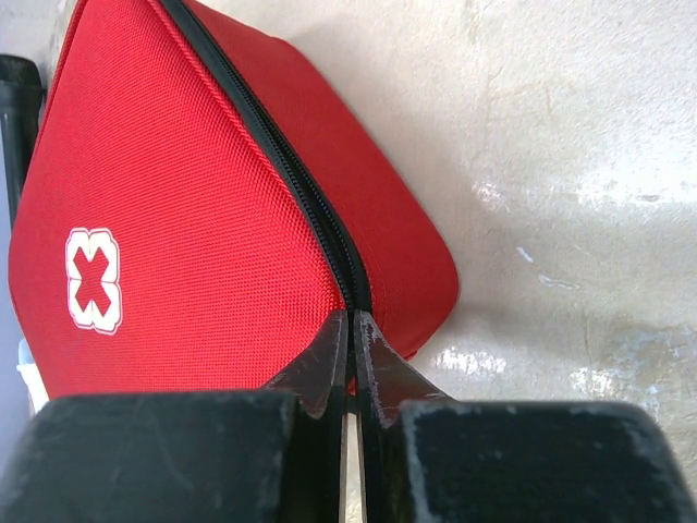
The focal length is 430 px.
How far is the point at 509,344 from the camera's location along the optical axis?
0.673 feet

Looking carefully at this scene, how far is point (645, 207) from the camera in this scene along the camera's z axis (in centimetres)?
16.9

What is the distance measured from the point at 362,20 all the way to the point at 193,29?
109mm

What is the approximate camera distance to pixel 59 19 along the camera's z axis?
17.96 inches

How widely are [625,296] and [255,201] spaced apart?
0.153 metres

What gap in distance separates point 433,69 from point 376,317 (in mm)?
140

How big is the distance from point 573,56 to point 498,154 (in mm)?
49

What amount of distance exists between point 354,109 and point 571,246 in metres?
0.139

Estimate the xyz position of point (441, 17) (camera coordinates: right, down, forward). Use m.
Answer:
(0.042, -0.125, 0.212)

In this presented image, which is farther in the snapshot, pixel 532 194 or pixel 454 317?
pixel 454 317

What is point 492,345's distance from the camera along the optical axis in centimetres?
20.9

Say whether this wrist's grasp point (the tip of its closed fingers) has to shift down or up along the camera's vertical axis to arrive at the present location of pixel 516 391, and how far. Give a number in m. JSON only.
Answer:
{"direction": "down", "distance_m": 0.041}

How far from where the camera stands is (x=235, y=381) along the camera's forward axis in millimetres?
166

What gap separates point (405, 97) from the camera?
0.742 feet

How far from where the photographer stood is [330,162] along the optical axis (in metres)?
0.172

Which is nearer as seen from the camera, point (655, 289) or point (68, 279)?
point (655, 289)

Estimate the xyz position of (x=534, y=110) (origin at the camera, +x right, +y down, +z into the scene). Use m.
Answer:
(0.079, -0.070, 0.190)

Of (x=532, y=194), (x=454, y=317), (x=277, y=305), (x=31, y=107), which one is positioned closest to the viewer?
(x=277, y=305)

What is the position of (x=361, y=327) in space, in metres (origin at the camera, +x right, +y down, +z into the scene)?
(0.001, 0.017, 0.123)

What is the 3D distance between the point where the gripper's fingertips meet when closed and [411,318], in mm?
33

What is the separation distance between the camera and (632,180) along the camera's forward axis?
171mm

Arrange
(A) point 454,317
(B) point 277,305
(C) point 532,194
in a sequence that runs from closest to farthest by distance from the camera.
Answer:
1. (B) point 277,305
2. (C) point 532,194
3. (A) point 454,317

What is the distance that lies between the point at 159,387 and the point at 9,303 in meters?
0.601

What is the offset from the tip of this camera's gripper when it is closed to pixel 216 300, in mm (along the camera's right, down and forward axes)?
(-53, -6, 17)

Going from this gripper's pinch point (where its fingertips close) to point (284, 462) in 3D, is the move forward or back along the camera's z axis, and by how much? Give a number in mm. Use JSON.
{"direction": "back", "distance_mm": 115}

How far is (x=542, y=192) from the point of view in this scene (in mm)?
191
